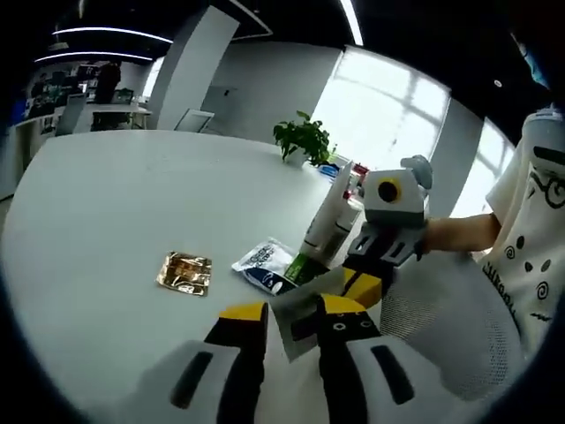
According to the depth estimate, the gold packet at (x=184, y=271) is twenty centimetres from the camera.
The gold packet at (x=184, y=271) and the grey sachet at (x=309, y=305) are sixteen centimetres apart.
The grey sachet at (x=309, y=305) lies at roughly twelve centimetres from the camera.
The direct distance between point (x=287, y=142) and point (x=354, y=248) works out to ninety-six centimetres.
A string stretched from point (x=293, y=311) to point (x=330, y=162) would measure one hundred seventy-two centimetres.
